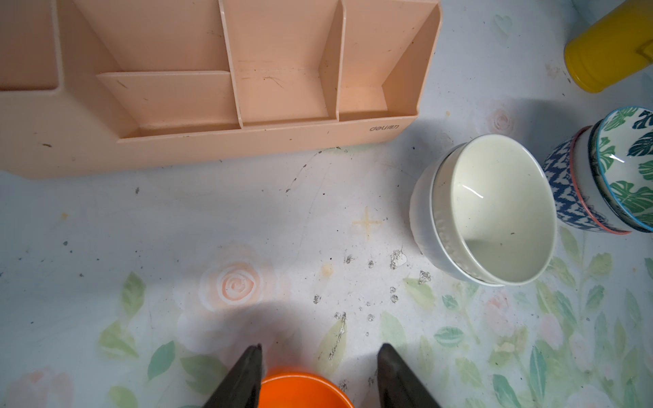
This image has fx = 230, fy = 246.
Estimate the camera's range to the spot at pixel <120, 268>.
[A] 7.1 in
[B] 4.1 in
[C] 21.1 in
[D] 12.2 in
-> A
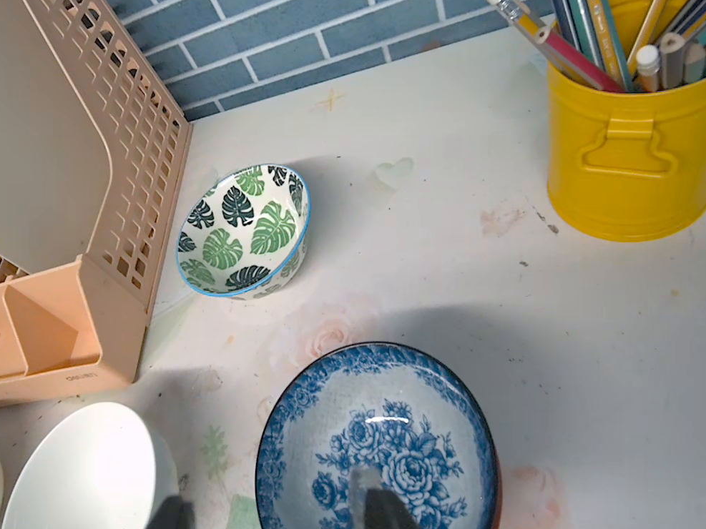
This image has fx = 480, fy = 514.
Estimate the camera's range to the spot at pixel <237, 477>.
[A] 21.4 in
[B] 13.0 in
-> B
